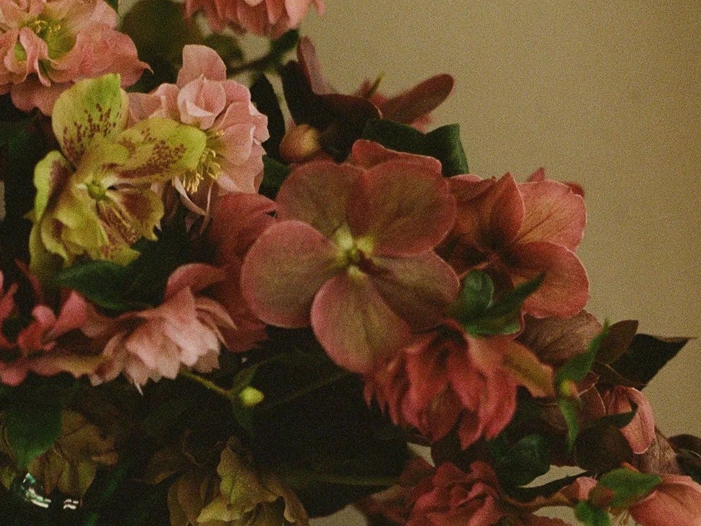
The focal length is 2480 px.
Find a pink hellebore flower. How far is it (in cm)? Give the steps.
Location: (357, 256)
Edge pixels: (301, 325), (433, 161)
Size in pixels = sqrt((433 - 301)^2 + (325 - 161)^2) = 211 px
Actual size: about 6.9 cm
Distance = focal length * actual size / size in pixels = 2480 * 6.9 / 211 = 81.1 cm
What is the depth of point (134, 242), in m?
0.835
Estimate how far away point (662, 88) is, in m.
1.110
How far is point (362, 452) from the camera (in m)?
0.885
